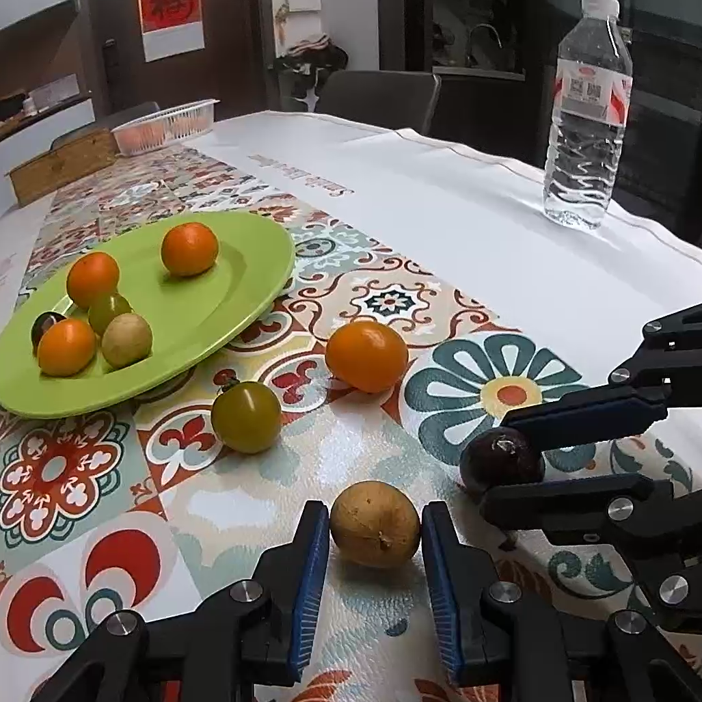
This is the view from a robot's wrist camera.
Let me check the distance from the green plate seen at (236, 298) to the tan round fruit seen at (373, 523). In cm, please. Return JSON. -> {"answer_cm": 15.7}
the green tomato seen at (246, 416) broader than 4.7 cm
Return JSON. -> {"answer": false}
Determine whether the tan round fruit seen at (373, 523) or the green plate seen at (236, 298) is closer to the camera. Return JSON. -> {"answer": "tan round fruit"}
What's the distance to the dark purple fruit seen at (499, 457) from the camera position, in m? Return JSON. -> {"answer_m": 0.130}
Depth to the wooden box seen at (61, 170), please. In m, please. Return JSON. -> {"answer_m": 0.616}
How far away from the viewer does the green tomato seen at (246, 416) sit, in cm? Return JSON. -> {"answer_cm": 15.0}
